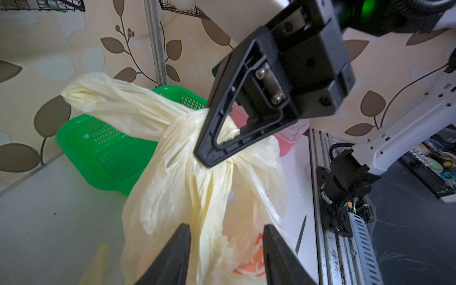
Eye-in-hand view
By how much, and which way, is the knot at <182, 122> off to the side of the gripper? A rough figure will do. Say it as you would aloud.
left by three centimetres
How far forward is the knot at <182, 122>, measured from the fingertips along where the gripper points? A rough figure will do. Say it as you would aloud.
four centimetres
